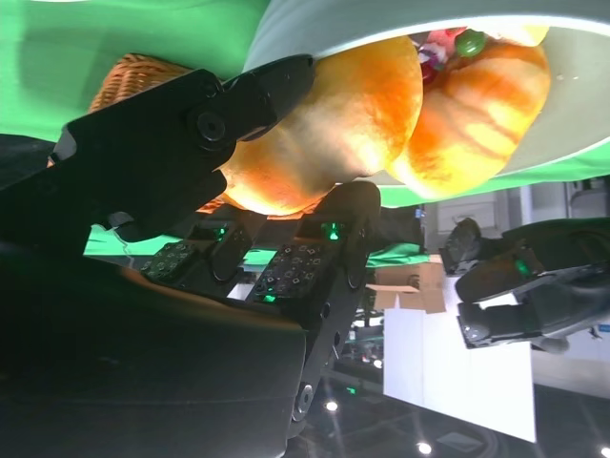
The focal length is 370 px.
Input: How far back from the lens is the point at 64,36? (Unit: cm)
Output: ~25.6 centimeters
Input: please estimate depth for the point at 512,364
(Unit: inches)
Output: ~84.9 inches
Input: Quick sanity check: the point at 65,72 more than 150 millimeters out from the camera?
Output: yes
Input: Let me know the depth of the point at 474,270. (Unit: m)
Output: ~0.278 meters
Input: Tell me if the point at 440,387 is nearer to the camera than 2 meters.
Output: no
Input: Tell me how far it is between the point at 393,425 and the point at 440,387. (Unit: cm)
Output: ~264.5 centimeters
